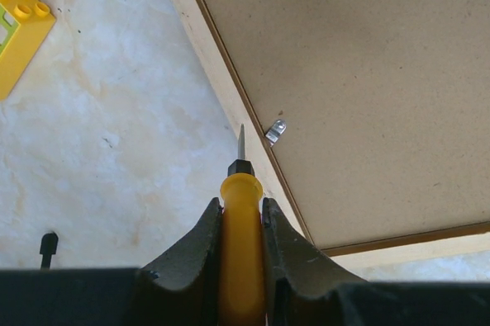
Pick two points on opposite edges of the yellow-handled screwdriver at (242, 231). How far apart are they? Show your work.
Actual span ≈ 1.3 cm
Edges: (222, 231), (260, 231)
Span in the image = 260 - 222 = 38 px
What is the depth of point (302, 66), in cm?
21.1
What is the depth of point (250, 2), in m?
0.203
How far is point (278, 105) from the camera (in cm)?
22.7
